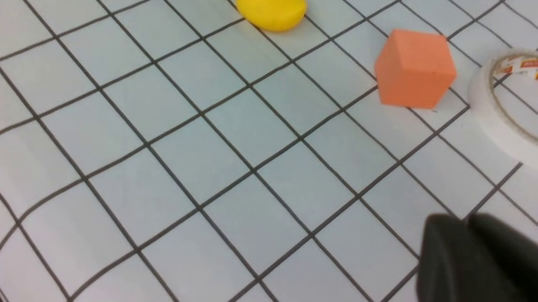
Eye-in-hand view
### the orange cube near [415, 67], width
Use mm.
55 millimetres

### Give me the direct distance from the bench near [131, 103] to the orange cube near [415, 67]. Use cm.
17.8 centimetres

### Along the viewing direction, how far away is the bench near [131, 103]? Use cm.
34.1 centimetres

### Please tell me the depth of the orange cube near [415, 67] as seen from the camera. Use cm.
35.4 centimetres

